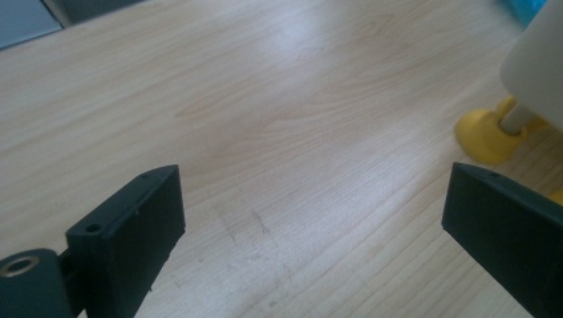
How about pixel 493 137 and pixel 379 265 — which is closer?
pixel 379 265

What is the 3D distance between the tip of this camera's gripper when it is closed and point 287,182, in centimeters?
9.9

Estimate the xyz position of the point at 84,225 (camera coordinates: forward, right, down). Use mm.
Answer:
(61, -42, 14)

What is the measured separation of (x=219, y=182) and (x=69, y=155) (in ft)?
0.403

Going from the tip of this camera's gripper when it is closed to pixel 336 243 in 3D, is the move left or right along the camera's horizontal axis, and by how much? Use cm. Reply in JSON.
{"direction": "right", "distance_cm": 2.6}

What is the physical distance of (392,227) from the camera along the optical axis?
19.4 centimetres

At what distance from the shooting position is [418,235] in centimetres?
19.1

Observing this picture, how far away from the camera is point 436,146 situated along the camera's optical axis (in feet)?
0.745

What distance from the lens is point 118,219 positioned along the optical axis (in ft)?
0.210

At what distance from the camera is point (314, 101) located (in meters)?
0.252

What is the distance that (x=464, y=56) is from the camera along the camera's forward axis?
0.920 feet

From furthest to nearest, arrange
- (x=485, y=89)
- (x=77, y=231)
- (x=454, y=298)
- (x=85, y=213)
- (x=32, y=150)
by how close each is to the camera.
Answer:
(x=485, y=89)
(x=32, y=150)
(x=85, y=213)
(x=454, y=298)
(x=77, y=231)

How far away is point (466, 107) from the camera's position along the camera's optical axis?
24.7 centimetres

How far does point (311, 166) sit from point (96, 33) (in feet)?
0.887

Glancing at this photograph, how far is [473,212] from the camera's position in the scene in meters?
0.083

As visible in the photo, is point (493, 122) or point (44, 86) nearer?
point (493, 122)

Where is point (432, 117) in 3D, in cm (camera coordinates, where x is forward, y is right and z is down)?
(24.2, 12.6, -3.5)

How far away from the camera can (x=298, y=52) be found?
284 millimetres

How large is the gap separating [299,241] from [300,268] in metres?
0.017

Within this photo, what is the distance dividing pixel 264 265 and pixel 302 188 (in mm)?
59

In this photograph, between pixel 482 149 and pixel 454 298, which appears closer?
pixel 454 298

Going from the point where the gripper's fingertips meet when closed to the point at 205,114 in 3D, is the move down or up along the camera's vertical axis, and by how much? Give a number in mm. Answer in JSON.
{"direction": "up", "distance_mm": 45}

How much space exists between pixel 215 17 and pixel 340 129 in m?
0.193

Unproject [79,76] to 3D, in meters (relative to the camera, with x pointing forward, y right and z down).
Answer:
(0.269, -0.191, -0.078)

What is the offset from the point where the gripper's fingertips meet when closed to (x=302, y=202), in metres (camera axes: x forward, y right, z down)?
(0.090, 0.004, 0.023)

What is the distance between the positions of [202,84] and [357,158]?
6.02 inches

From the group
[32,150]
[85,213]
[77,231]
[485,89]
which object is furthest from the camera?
[485,89]
